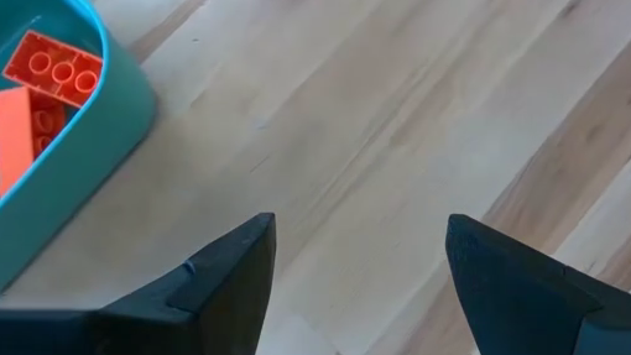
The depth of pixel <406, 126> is 25 cm.
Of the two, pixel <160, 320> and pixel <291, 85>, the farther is pixel <291, 85>.
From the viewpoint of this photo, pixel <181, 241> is 25 cm away.
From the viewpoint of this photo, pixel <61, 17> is 27 cm away.
